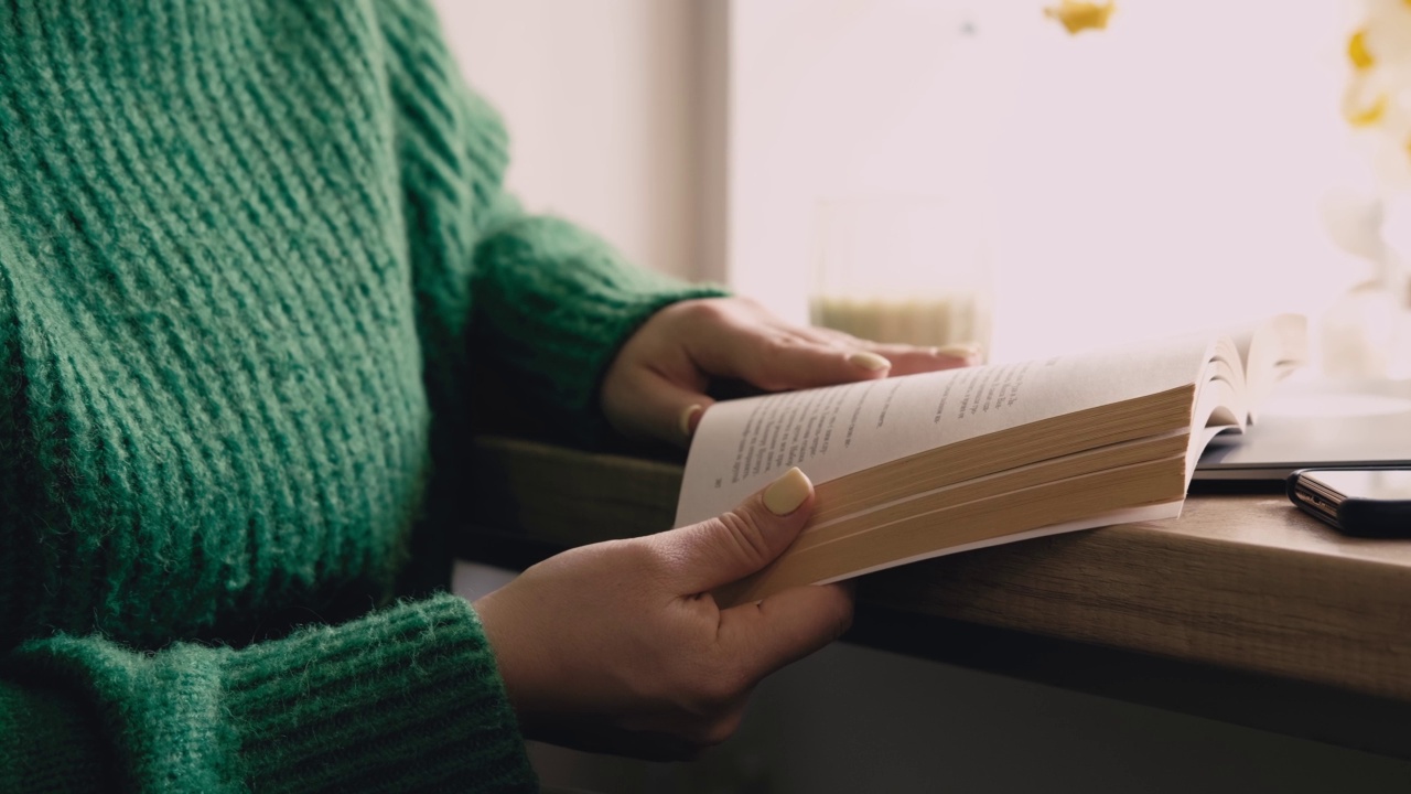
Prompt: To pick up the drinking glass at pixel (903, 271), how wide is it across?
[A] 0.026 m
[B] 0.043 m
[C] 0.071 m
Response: [C] 0.071 m

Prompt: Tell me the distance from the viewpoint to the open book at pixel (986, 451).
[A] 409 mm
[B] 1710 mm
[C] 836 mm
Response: [A] 409 mm

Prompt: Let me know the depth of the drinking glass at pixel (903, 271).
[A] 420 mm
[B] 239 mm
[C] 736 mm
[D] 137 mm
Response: [C] 736 mm

